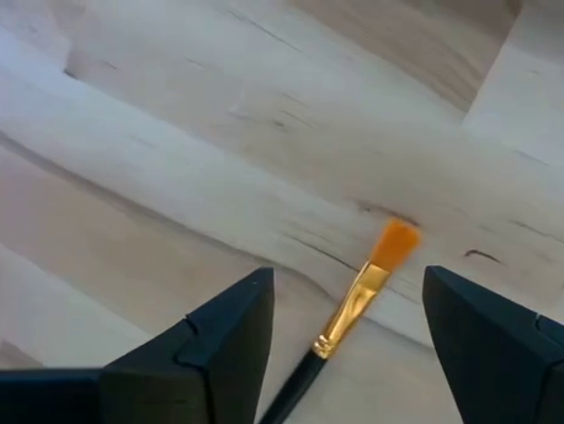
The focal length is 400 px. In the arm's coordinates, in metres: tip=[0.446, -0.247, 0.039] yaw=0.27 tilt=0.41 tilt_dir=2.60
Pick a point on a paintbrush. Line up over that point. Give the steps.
Paintbrush: at (400, 238)
Spot straight below the gripper: (380, 263)
Gap right in the picture ≈ 0.007 m
Gap up in the picture ≈ 0.010 m
Picture right, in the arm's axes = (cos(yaw), sin(yaw)) = (cos(0.27), sin(0.27)) = (0.964, 0.267)
Picture up, in the arm's axes = (-sin(yaw), cos(yaw)) = (-0.267, 0.964)
Move = gap right × picture right + gap up × picture up = 0.007 × (0.964, 0.267) + 0.010 × (-0.267, 0.964) = (0.004, 0.012) m
New position = tip + move = (0.446, -0.247) + (0.004, 0.012) = (0.450, -0.235) m
Length of the move = √(0.004² + 0.012²) = 0.013 m
Lined up to begin with (within 0.02 m)? 0.013 < 0.02, so yes
